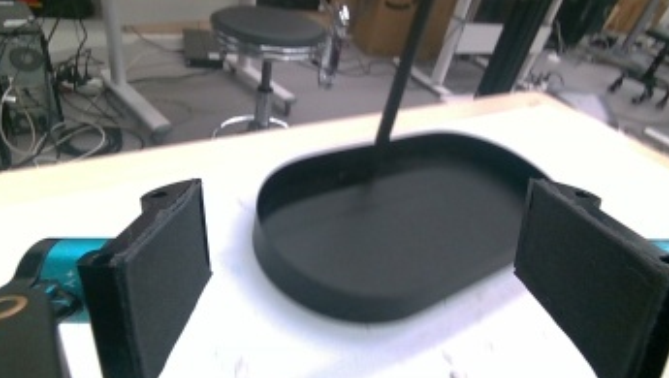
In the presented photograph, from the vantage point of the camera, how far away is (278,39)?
1038mm

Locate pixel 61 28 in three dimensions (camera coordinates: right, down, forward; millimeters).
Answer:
(-1362, -801, 2070)

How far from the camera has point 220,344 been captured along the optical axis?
23.6 centimetres

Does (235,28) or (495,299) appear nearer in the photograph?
(495,299)

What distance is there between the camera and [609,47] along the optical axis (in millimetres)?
3875

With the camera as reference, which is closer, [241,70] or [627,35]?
[241,70]

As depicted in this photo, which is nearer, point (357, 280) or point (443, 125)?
point (357, 280)

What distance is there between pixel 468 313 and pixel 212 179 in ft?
0.747

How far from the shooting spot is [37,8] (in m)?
2.087

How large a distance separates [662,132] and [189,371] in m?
3.078

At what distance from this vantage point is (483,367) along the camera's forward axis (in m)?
0.258

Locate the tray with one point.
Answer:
[381, 237]

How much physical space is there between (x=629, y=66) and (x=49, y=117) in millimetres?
3903

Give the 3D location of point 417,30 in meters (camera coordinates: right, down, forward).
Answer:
(0.062, -0.120, 0.321)

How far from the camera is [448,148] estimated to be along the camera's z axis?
17.67 inches

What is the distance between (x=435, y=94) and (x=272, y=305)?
226.2 cm

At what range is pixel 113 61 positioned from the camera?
5.097ft

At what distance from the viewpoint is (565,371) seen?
0.268m
